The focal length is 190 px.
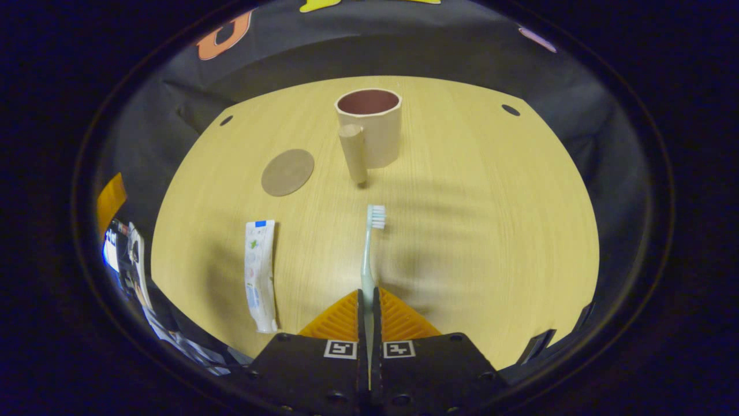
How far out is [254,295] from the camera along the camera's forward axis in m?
0.15

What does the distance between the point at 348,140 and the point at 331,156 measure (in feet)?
0.38

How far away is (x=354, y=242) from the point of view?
0.653ft

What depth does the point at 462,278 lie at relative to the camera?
0.560 feet

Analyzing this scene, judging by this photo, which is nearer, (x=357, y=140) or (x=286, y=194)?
(x=357, y=140)

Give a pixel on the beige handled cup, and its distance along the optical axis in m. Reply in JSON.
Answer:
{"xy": [370, 132], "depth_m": 0.176}

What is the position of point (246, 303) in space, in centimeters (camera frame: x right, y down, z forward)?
(-16.4, 13.2, 17.2)

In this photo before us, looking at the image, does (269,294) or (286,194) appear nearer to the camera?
(269,294)

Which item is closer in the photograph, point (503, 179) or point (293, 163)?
point (503, 179)

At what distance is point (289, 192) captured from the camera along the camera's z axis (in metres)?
0.23

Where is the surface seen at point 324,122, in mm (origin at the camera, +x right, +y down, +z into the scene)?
(-86, -190, 292)

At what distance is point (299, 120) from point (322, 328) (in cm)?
37.8

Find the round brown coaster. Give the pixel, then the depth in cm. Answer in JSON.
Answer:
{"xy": [287, 171], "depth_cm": 24.8}

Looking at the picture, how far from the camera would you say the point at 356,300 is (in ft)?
0.41

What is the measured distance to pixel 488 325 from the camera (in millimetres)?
142

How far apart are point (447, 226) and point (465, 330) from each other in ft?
0.46

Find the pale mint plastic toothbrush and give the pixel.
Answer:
(367,255)

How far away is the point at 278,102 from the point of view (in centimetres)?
36.0

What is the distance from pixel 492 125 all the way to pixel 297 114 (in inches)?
15.75

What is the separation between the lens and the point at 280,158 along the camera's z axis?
0.862 ft
